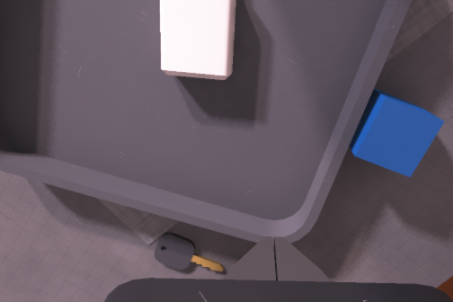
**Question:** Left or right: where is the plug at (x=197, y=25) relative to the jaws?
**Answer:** left

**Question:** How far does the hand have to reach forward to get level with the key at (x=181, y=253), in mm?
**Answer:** 39

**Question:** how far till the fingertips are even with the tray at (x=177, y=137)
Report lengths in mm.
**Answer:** 42

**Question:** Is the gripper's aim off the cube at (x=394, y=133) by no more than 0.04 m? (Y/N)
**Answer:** N

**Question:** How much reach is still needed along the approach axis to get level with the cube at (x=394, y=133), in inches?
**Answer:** 0.5

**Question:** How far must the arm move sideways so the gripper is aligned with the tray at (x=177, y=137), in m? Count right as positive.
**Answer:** -0.052

